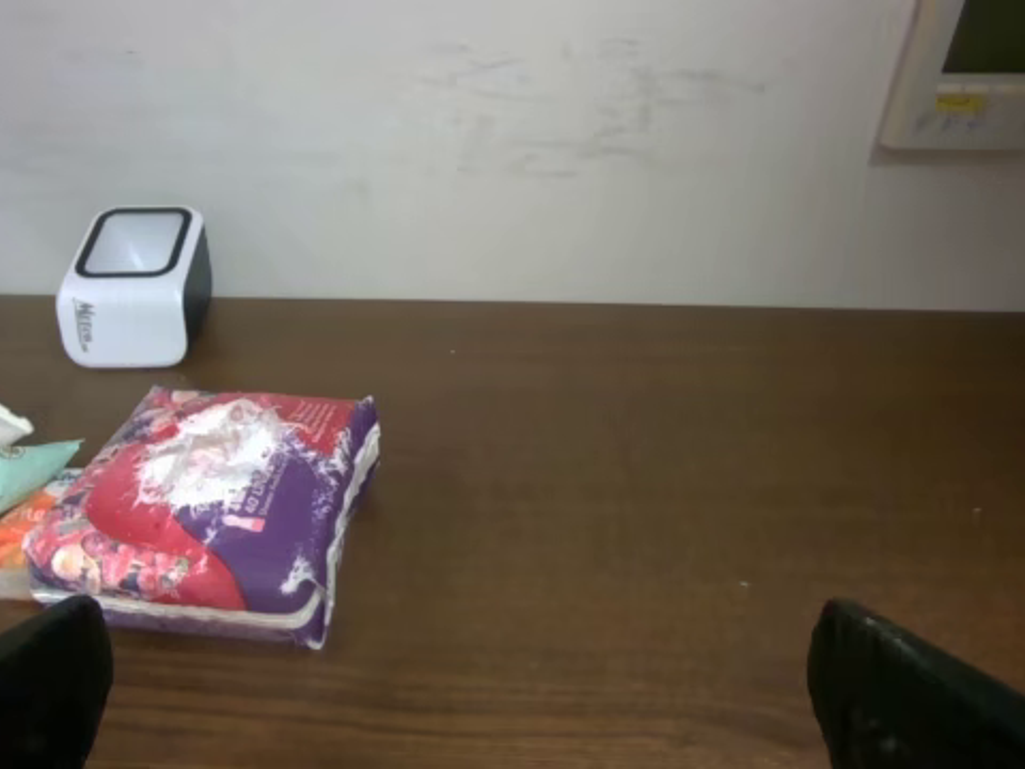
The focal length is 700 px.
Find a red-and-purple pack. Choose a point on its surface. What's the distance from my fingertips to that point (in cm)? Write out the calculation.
Where the fingertips would meet: pixel (449, 636), depth ≈ 9.5 cm
Red-and-purple pack: pixel (193, 526), depth ≈ 27.6 cm
Forward = object depth - fingertip depth = 27.6 - 9.5 = 18.1 cm
Right of the fingertips ≈ -10.3 cm
Down from the fingertips ≈ 2.3 cm
Straight-line distance = √(forward² + right² + down²) = √(18.1² + (-10.3)² + 2.3²) = 21.0 cm
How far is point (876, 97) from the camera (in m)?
0.523
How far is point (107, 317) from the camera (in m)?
0.490
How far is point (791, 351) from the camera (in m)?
0.546
